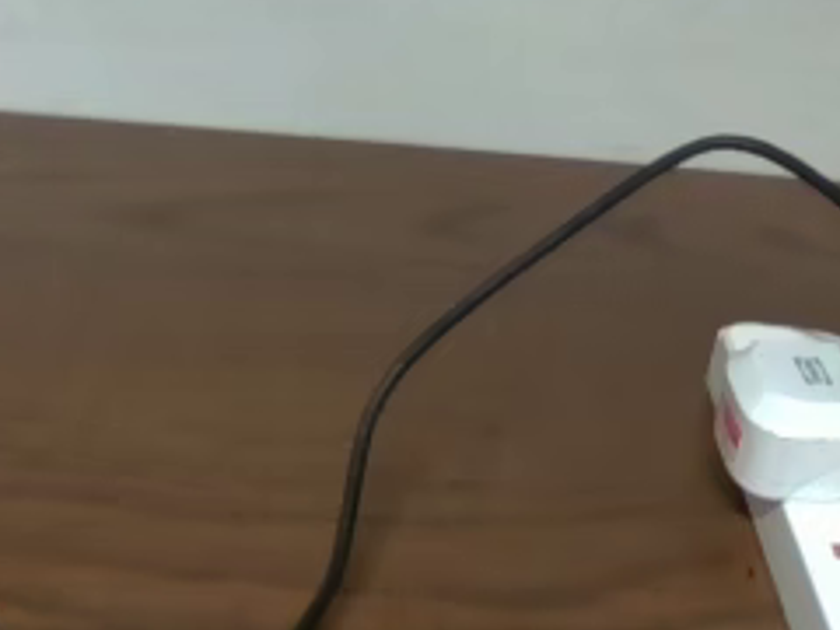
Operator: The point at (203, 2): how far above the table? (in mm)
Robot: 66
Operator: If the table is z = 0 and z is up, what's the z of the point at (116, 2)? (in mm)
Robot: 63
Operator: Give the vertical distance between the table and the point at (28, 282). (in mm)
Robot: 0
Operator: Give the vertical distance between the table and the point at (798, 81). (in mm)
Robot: 52
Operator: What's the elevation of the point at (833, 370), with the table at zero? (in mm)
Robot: 59
